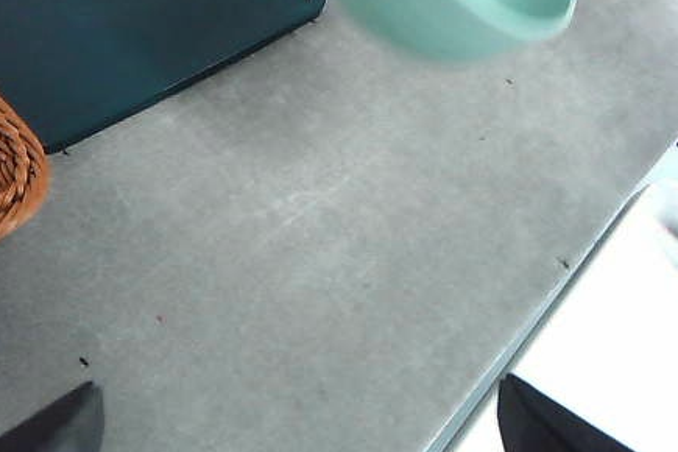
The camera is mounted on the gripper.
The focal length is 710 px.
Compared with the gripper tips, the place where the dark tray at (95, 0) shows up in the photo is higher.
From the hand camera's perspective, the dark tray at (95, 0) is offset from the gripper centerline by 5 cm up.
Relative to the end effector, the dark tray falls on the left.
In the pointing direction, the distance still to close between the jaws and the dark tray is 37 cm.
